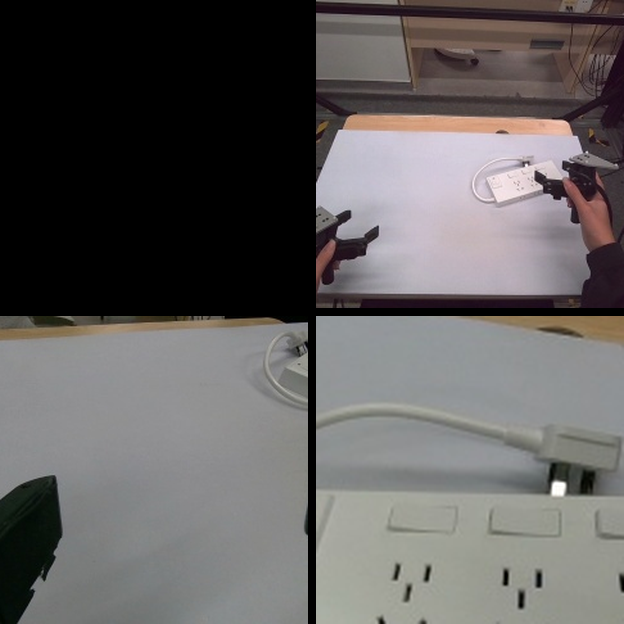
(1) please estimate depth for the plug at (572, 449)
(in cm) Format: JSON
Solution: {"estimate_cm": 23.8}
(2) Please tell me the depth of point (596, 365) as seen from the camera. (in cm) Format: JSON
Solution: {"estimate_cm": 33.1}
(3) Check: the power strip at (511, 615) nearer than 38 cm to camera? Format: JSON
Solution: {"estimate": true}
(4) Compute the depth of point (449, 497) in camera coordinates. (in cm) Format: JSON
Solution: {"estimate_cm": 23.6}
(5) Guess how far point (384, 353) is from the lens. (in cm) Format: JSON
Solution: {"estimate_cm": 36.3}
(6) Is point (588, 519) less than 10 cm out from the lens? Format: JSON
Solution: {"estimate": false}
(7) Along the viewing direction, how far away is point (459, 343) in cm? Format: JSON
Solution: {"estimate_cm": 36.1}
